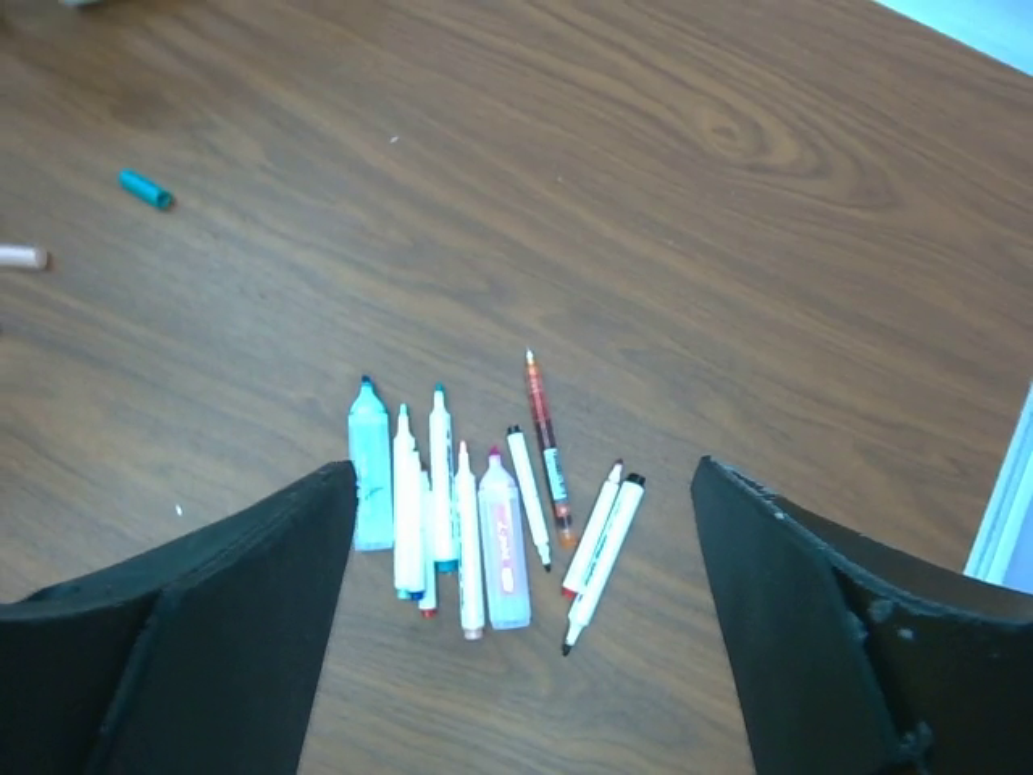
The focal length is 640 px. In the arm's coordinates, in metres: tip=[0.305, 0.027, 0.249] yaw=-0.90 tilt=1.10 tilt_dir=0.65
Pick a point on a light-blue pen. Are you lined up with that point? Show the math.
Light-blue pen: pixel (373, 462)
Spot straight below the gripper: (509, 515)
Gap right in the image: about -0.080 m
Gap up in the image: about 0.030 m
Image right, in the arm's axes = (cos(yaw), sin(yaw)) = (cos(-0.90), sin(-0.90)) = (0.622, -0.783)
Image up, in the arm's axes = (-sin(yaw), cos(yaw)) = (0.783, 0.622)
Move = gap right * image right + gap up * image up = -0.080 * (0.622, -0.783) + 0.030 * (0.783, 0.622) = (-0.026, 0.081) m
New position = tip + move = (0.305, 0.027) + (-0.026, 0.081) = (0.279, 0.108) m
Distance to move = sqrt((-0.026)^2 + 0.081^2) = 0.085 m
Lined up (within 0.02 m)? 0.085 >= 0.02, so no
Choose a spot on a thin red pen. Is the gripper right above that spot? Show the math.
Thin red pen: pixel (543, 427)
Spot straight below the gripper: (509, 515)
Gap right in the image: about 0.019 m
Gap up in the image: about 0.053 m
Image right, in the arm's axes = (cos(yaw), sin(yaw)) = (cos(-0.90), sin(-0.90)) = (0.622, -0.783)
Image up, in the arm's axes = (-sin(yaw), cos(yaw)) = (0.783, 0.622)
Move = gap right * image right + gap up * image up = 0.019 * (0.622, -0.783) + 0.053 * (0.783, 0.622) = (0.053, 0.018) m
New position = tip + move = (0.305, 0.027) + (0.053, 0.018) = (0.358, 0.045) m
Distance to move = sqrt(0.053^2 + 0.018^2) = 0.056 m
Lined up (within 0.02 m)? 0.056 >= 0.02, so no
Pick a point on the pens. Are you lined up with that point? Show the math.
Pens: pixel (467, 533)
Spot straight below the gripper: (509, 515)
Gap right in the image: about -0.024 m
Gap up in the image: about -0.010 m
Image right, in the arm's axes = (cos(yaw), sin(yaw)) = (cos(-0.90), sin(-0.90)) = (0.622, -0.783)
Image up, in the arm's axes = (-sin(yaw), cos(yaw)) = (0.783, 0.622)
Move = gap right * image right + gap up * image up = -0.024 * (0.622, -0.783) + (-0.010) * (0.783, 0.622) = (-0.023, 0.013) m
New position = tip + move = (0.305, 0.027) + (-0.023, 0.013) = (0.282, 0.040) m
Distance to move = sqrt((-0.023)^2 + 0.013^2) = 0.026 m
Lined up (within 0.02 m)? 0.026 >= 0.02, so no
